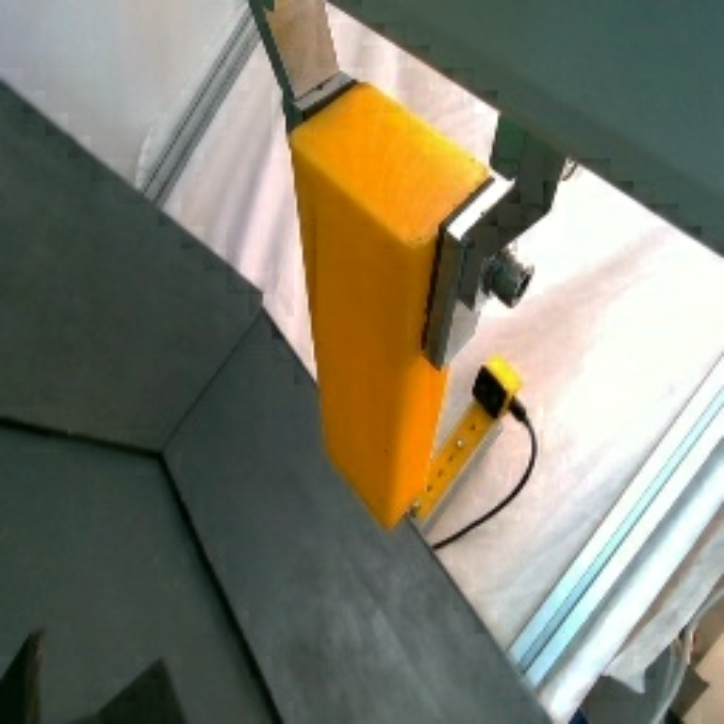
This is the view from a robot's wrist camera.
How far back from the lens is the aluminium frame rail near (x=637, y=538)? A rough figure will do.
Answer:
approximately 45cm
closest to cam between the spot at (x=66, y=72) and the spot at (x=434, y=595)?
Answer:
the spot at (x=434, y=595)
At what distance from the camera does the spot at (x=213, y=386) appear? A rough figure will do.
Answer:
approximately 56cm
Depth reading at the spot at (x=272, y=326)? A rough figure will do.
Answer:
approximately 64cm
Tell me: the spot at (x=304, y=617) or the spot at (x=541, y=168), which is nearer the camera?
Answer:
the spot at (x=541, y=168)
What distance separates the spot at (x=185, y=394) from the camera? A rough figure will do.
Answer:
approximately 53cm
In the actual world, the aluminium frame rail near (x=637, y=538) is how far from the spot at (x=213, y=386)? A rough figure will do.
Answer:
approximately 50cm
